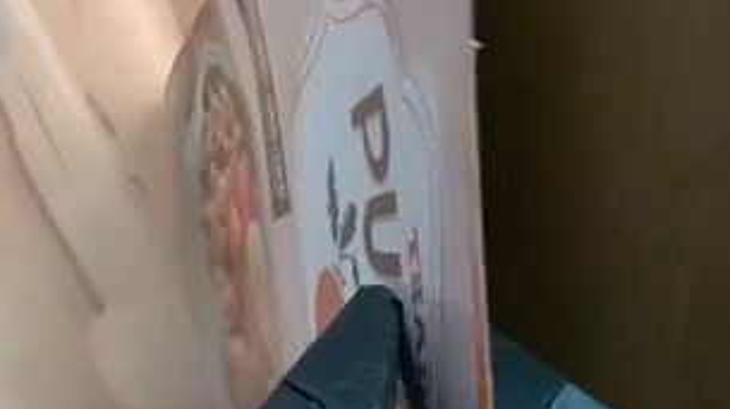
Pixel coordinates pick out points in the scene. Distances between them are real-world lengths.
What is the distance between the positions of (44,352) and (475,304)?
0.971 feet

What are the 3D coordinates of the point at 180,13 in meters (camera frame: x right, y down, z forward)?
(-0.085, -0.089, 0.357)

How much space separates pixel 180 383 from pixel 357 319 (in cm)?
27.2

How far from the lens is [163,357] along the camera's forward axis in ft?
1.120

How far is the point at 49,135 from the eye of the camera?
33.7 centimetres

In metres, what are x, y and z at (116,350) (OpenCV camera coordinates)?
(-0.109, 0.064, 0.337)

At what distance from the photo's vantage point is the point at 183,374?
34.3 cm

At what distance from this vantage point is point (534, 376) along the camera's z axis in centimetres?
7.7

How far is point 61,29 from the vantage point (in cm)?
34.2

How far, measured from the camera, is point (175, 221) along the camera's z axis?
0.348 meters

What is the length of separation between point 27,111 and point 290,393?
0.305 meters

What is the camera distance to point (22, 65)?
0.337 m

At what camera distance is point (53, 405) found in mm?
329

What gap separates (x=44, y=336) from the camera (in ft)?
1.082

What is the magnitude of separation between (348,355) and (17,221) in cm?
29.1

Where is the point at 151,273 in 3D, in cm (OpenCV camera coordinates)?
(-9.5, 3.1, 34.3)
